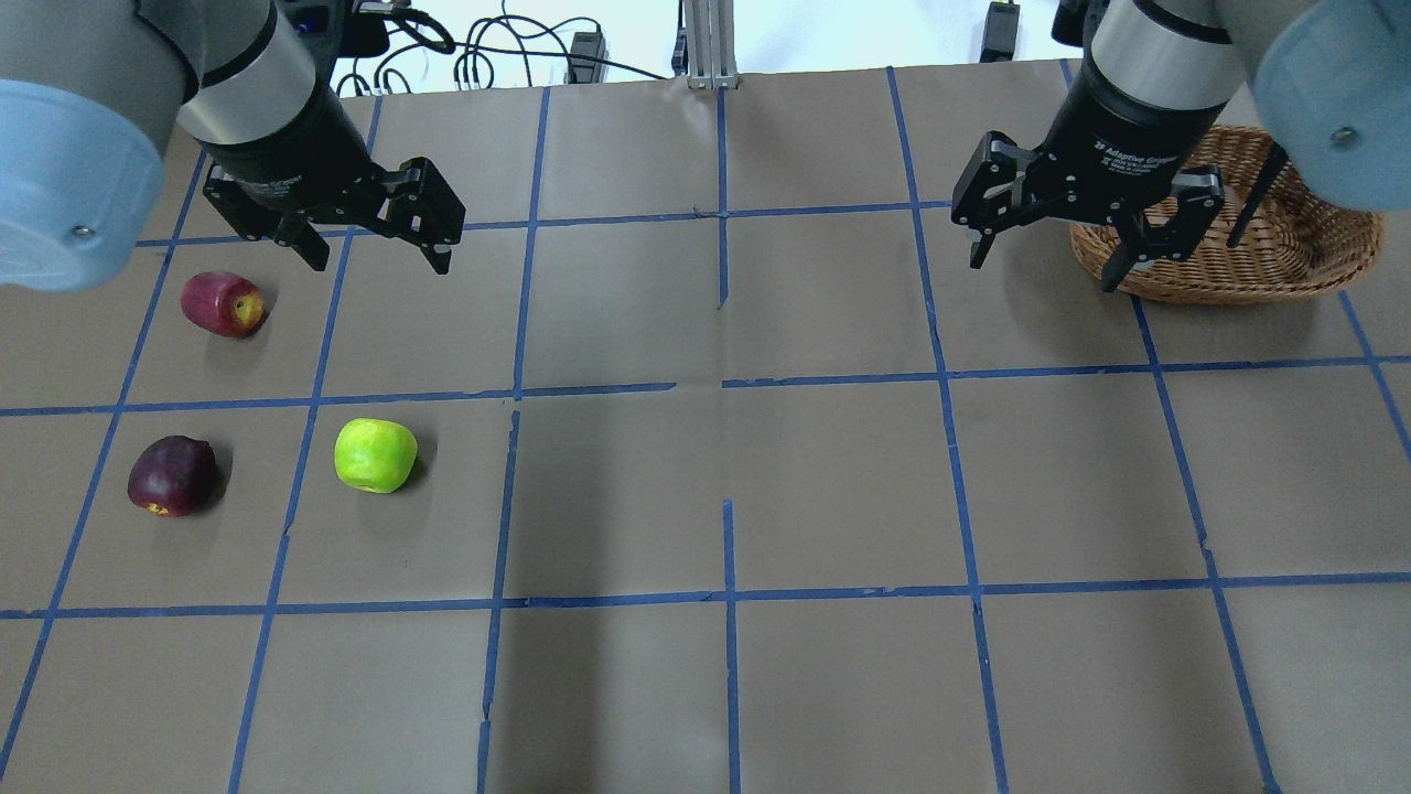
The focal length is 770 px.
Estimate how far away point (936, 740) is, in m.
0.719
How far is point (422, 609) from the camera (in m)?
0.797
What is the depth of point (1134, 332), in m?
0.880
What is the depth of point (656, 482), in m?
0.839
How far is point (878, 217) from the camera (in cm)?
96.6
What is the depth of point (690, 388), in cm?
88.4
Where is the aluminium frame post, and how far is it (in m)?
(710, 24), 0.971 m
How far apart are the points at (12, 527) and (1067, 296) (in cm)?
123.3
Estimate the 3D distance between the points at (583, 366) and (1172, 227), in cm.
60.9
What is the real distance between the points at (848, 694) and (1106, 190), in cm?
51.6
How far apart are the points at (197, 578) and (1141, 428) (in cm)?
103.0
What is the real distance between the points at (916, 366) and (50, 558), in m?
0.977
